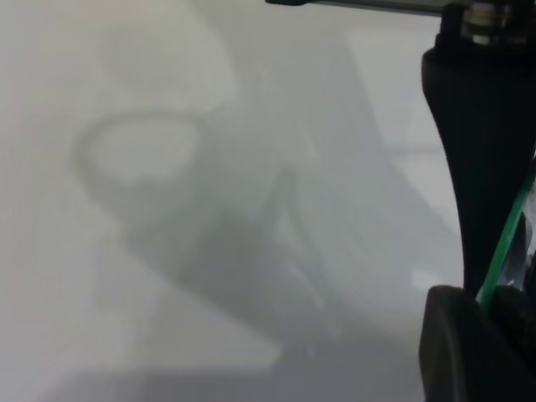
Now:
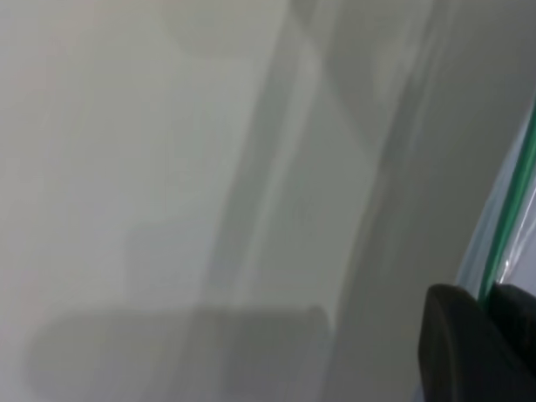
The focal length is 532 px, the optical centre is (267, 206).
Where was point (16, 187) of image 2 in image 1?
out of view
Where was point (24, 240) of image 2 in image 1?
out of view
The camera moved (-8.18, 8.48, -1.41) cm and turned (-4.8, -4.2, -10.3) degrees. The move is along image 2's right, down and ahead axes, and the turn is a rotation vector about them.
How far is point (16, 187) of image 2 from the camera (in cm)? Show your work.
Same point in image 1: out of view, so can't triangulate
Depth by eye ≈ 17.8 cm
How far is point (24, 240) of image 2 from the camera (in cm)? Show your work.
Same point in image 1: out of view, so can't triangulate
Depth by eye ≈ 17.6 cm
